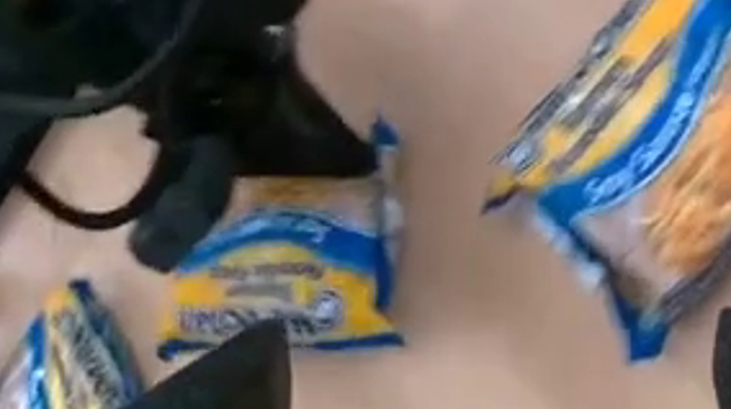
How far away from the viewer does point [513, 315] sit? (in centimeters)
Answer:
approx. 36.0 cm
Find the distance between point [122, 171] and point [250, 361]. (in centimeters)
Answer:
approx. 48.4 cm
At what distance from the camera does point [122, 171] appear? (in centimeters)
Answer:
approx. 55.1 cm
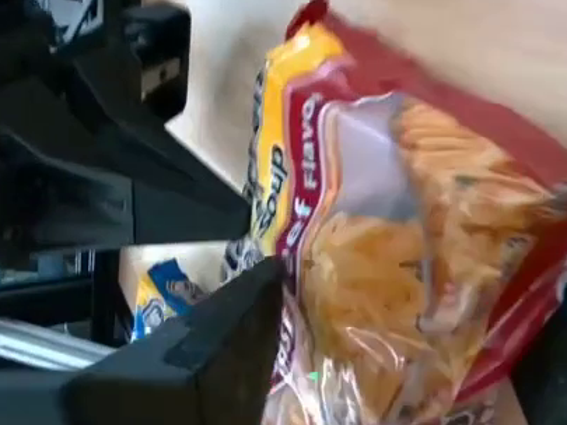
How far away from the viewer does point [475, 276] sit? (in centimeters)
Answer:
approx. 7.3 cm
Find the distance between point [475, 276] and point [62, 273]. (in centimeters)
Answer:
approx. 40.4 cm
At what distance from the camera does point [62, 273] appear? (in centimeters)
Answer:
approx. 41.1 cm
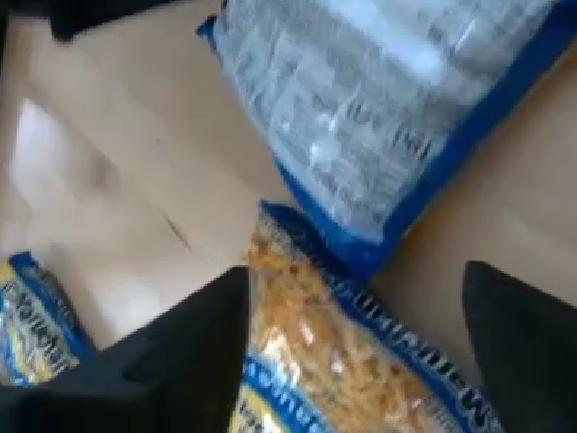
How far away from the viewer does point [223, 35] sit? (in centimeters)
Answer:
approx. 17.8 cm
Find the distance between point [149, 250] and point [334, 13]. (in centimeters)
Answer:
approx. 18.5 cm
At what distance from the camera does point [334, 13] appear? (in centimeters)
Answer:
approx. 13.8 cm
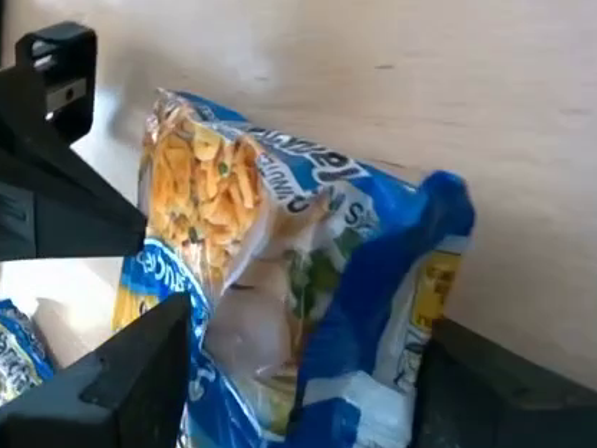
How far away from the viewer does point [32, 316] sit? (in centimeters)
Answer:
approx. 30.6 cm
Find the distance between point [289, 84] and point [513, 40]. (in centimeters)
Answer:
approx. 5.9 cm
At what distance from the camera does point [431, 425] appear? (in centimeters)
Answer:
approx. 8.2 cm
